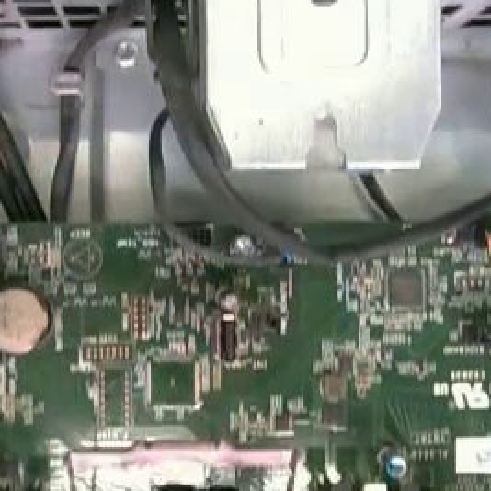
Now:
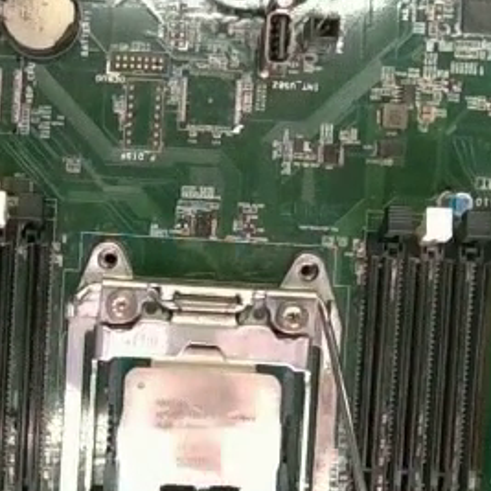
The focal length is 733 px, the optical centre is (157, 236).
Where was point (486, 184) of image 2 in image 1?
[419, 439]
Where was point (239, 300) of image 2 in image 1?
out of view
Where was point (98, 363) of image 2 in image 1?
out of view
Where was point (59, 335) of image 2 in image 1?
out of view
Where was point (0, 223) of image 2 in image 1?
out of view
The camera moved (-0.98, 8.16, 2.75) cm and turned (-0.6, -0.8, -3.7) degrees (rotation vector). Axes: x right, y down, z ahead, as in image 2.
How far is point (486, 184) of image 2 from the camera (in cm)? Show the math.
In image 1: (419, 439)
Lens distortion: small
Without the rotation = (419, 439) rotated by (0.6, 0.8, 3.7) degrees = (416, 449)
Shift in y = 449 - 184 = 265 px
Pixels from centre = 449 - 236 = 213 px
Depth = (focal length * move down - pixels from centre * move ahead) / shift = (733 * 8.16 - 213 * 2.75) / 265 = (5981.28 - 585.75) / 265 = 5395.53 / 265 = 20.4 cm
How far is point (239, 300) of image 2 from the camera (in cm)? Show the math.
In image 1: out of view, so can't triangulate
Depth: about 19.8 cm
